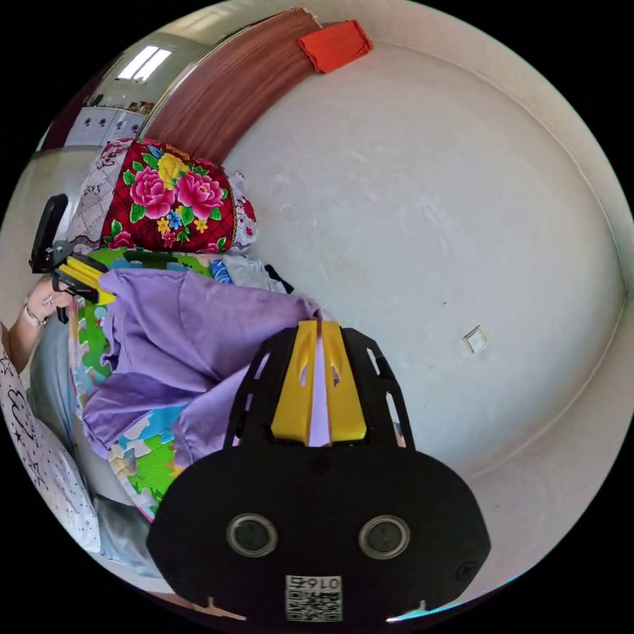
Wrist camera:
[INFO] lens-to-surface at [247, 204] distance: 1.082m
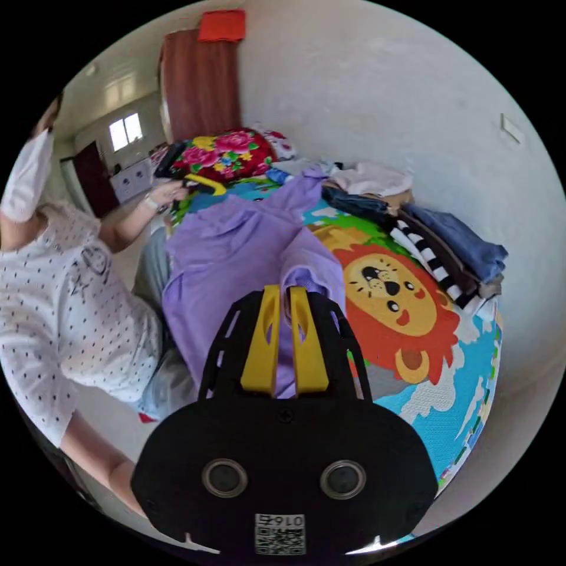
[INFO] lens-to-surface at [230, 345] distance: 0.074m
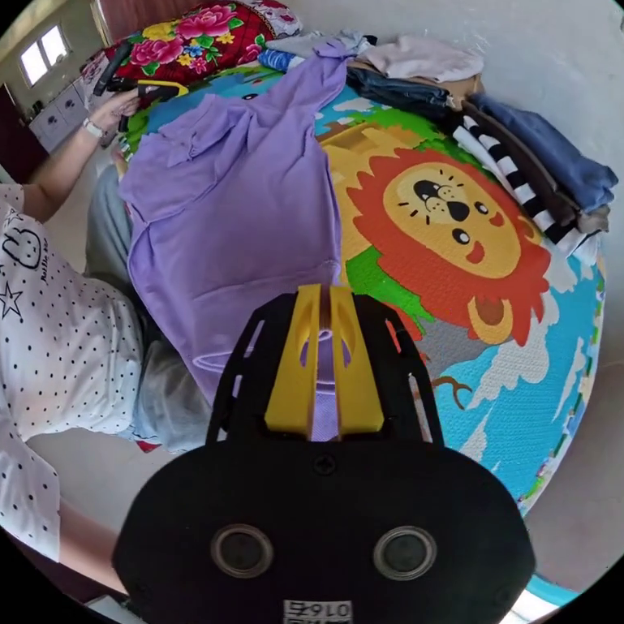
[INFO] lens-to-surface at [169, 245] distance: 0.355m
